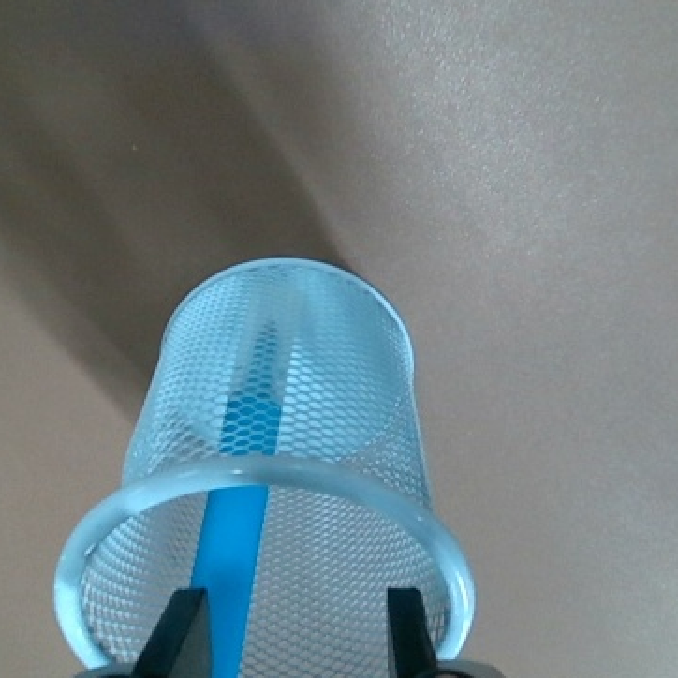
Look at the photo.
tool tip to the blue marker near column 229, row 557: 22 millimeters
